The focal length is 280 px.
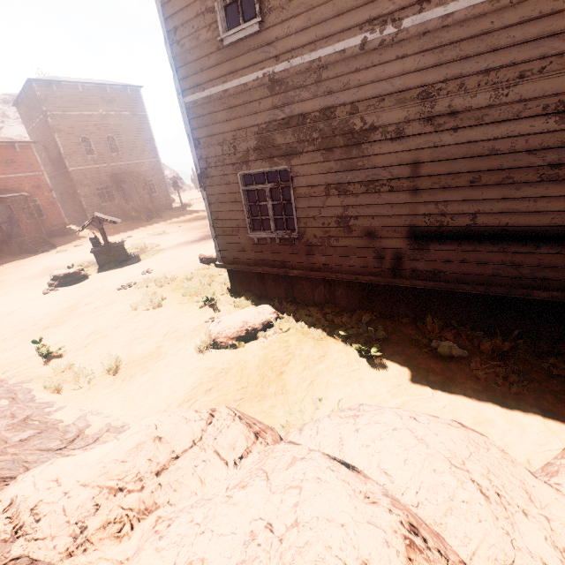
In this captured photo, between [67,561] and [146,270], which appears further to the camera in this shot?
[146,270]

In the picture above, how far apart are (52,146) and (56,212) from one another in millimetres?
5843

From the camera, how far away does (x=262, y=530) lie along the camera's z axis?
160 centimetres

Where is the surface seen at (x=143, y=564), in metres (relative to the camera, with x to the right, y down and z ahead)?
(-0.78, 1.57, 1.58)

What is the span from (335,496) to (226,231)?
261 inches

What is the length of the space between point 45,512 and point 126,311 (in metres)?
7.18

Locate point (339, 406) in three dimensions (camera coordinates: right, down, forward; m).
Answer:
(0.86, 1.87, 4.26)

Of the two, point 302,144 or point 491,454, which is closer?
point 491,454

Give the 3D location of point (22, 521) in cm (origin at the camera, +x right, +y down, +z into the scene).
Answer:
(-184, 169, 200)

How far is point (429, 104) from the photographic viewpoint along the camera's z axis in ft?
14.1

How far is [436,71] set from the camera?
13.5 ft

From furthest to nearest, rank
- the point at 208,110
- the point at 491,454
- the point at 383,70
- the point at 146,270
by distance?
the point at 146,270, the point at 208,110, the point at 383,70, the point at 491,454

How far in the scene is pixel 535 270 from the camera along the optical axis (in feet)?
14.7

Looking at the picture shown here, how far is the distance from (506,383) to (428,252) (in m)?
2.38

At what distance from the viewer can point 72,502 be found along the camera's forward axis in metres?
2.02

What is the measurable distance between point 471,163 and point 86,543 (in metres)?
6.05

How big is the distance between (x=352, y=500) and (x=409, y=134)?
16.3 ft

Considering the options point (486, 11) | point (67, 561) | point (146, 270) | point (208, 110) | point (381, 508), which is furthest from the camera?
point (146, 270)

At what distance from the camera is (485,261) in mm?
4773

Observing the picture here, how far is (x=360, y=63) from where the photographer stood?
4.52 meters

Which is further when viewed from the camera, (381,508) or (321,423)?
(321,423)

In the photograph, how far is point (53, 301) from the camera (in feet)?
33.2

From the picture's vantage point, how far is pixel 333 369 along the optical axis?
5.01 metres
